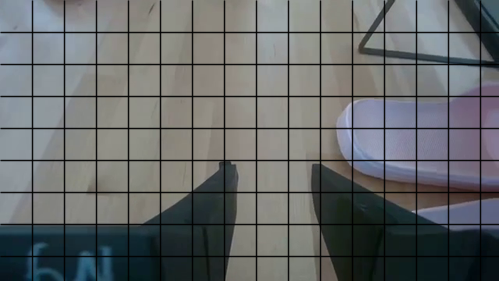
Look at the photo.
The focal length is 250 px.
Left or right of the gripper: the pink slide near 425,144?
right
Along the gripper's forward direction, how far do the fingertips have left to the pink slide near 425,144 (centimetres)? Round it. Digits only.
14
